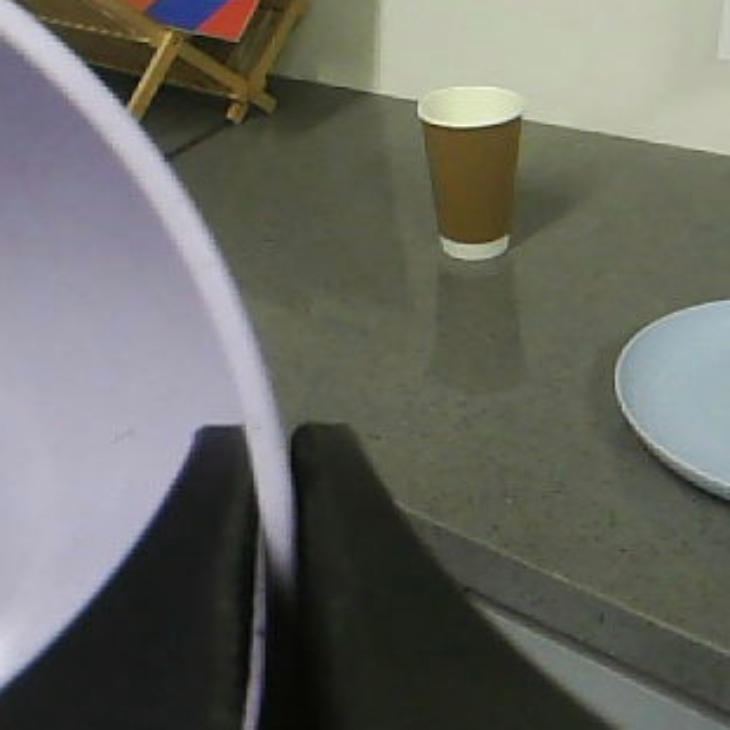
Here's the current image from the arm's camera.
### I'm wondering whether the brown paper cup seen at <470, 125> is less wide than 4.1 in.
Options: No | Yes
Yes

